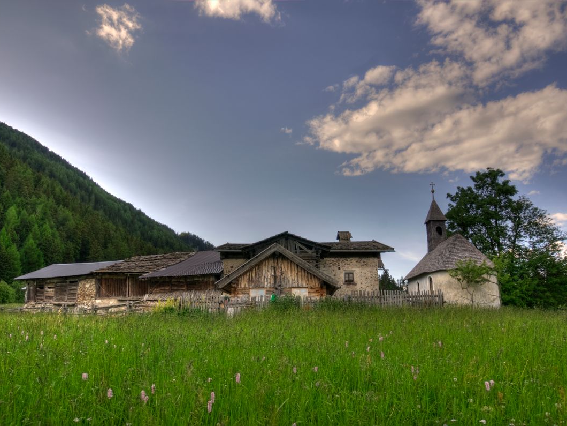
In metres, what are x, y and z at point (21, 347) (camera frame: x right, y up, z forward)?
(-3.97, -2.04, 5.13)

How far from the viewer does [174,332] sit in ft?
22.3

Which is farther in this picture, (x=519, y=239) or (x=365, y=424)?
(x=519, y=239)

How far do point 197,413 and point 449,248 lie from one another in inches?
1268

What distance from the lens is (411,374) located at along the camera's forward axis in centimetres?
406

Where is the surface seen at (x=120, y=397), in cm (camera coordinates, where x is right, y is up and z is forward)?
(-158, -179, 331)

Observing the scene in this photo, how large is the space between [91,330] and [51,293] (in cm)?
3719

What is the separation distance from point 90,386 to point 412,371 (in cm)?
341

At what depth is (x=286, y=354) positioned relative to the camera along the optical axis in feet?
16.1

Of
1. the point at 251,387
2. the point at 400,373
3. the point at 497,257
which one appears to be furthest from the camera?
the point at 497,257

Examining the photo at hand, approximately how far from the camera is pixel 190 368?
3.43 meters

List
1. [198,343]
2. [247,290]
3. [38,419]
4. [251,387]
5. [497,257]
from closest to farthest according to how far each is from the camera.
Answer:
[38,419] → [251,387] → [198,343] → [247,290] → [497,257]

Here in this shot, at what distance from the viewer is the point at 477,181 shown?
1566 inches

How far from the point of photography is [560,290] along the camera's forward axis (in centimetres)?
3314

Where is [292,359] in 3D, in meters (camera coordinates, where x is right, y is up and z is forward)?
(0.12, -1.96, 4.66)

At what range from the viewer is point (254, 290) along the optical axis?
20180 millimetres

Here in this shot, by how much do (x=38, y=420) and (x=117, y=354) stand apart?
207 centimetres

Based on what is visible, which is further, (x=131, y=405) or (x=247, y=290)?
(x=247, y=290)

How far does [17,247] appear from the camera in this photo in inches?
2888

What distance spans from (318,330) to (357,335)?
920 mm

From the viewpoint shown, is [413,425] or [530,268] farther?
[530,268]

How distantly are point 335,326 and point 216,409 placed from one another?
5210 mm

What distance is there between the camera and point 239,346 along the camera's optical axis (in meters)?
5.39
